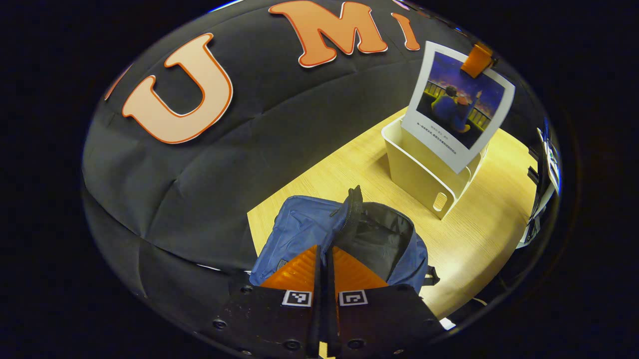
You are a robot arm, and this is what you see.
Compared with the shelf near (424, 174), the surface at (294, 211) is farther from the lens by 0.127 metres.
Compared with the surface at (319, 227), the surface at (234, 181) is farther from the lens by 0.127 metres.
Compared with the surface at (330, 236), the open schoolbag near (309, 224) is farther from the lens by 0.246 metres.
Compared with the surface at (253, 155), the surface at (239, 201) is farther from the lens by 0.106 metres.
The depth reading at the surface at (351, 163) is 0.579 metres.
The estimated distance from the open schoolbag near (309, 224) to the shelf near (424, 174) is 0.303 metres.
